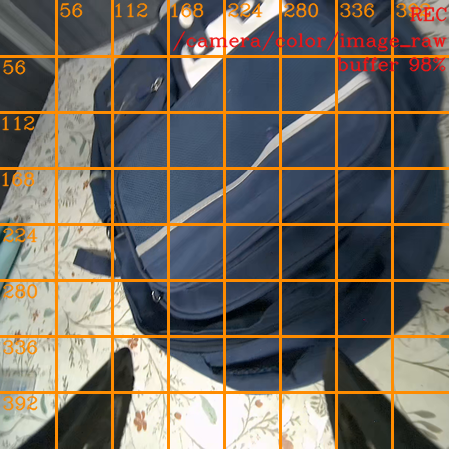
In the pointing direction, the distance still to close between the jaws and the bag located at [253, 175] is 12.5 centimetres.
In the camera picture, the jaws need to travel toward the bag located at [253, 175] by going up.
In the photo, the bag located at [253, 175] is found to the right of the gripper.
